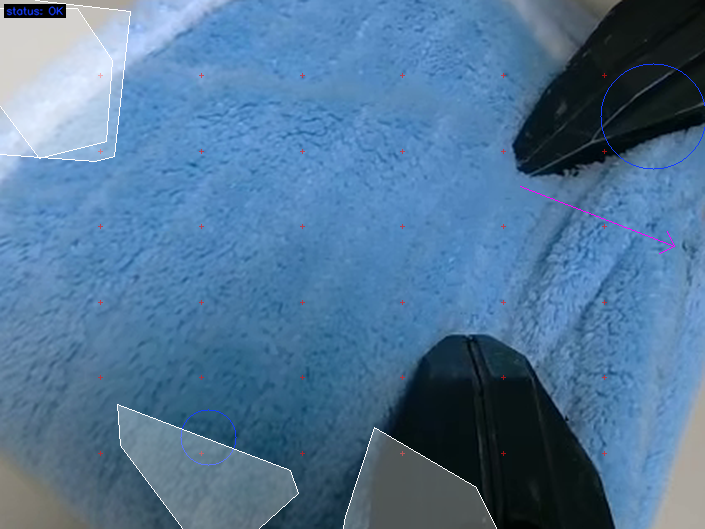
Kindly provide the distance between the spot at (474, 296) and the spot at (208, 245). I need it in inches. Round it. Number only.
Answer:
2
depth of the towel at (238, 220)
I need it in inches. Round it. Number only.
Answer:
5
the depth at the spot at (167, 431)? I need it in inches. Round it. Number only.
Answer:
4
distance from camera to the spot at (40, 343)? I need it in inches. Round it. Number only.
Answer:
4
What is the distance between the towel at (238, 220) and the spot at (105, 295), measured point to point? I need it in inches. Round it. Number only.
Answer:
1
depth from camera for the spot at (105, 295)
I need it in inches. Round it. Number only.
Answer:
4
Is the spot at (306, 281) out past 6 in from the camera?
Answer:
no
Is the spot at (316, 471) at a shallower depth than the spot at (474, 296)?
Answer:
yes
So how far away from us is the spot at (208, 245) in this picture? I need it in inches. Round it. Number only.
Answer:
5
